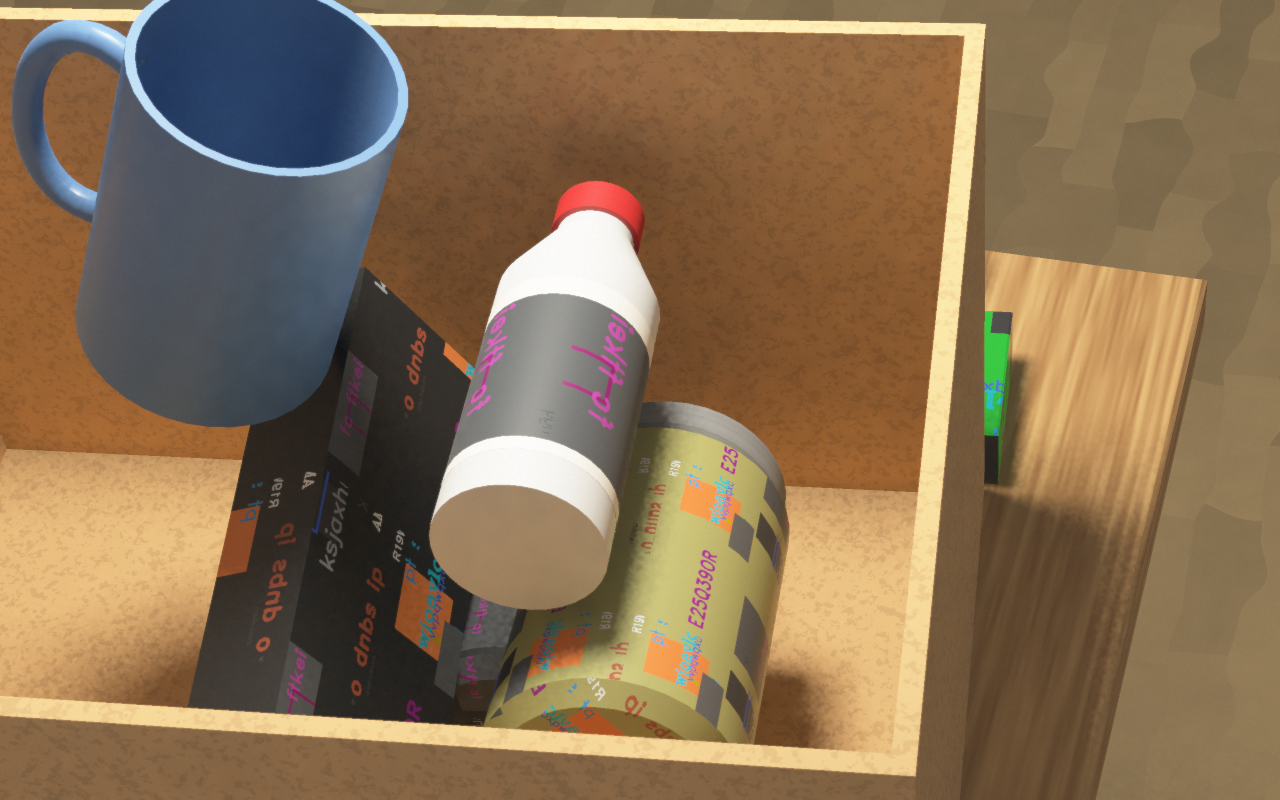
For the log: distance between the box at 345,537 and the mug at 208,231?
12.4 cm.
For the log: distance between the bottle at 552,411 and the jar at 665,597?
6.9 cm.
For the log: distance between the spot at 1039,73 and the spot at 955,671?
154.7 cm.
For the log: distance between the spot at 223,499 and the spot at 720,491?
26.5 cm.
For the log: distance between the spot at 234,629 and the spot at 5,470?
27.0 cm.
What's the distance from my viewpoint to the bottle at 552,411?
76.1 cm.
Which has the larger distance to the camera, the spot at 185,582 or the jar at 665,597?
The spot at 185,582.
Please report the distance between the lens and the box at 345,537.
82.2 cm.
